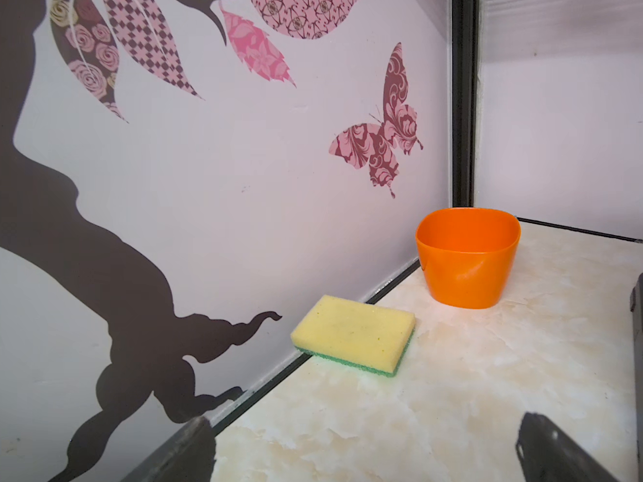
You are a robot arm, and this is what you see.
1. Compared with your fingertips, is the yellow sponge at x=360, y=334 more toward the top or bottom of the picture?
top
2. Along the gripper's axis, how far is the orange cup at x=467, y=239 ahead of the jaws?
~32.3 centimetres
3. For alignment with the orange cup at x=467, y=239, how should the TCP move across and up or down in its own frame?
13.7 centimetres right, then 8.8 centimetres down
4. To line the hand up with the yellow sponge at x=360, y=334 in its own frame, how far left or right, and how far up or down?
0.1 centimetres left, then 12.4 centimetres down
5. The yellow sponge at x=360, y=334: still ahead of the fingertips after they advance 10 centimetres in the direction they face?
yes
